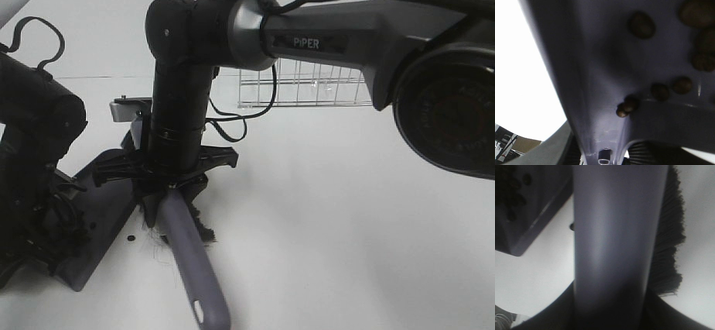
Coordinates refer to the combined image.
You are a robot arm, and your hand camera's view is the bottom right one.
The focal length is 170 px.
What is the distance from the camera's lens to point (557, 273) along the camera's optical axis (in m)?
0.164

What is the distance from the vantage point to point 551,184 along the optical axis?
5.01 inches

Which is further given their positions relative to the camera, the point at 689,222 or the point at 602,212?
the point at 689,222

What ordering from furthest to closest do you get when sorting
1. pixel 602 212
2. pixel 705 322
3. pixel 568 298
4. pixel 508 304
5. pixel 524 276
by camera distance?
pixel 508 304 → pixel 524 276 → pixel 705 322 → pixel 568 298 → pixel 602 212

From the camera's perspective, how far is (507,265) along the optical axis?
0.175m

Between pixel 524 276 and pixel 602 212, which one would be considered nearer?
pixel 602 212

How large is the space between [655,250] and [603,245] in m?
0.077

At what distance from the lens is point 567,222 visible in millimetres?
139

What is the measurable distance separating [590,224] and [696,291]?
11.5 centimetres

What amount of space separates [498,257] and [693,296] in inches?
7.18

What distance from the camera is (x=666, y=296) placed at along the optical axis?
0.473 ft

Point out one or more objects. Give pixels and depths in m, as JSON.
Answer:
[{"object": "brush handle", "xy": [615, 240], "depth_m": 0.064}, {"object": "bristles", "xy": [667, 250], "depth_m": 0.129}, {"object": "dustpan", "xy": [533, 209], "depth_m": 0.139}]

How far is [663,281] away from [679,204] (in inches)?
2.43

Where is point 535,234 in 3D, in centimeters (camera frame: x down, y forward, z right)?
(-0.6, 15.1, -6.1)

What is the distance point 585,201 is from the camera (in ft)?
0.209

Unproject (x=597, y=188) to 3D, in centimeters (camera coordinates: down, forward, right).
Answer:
(-1.8, 6.0, -0.3)

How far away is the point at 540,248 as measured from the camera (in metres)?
0.157

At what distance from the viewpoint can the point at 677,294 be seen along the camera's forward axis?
0.141m
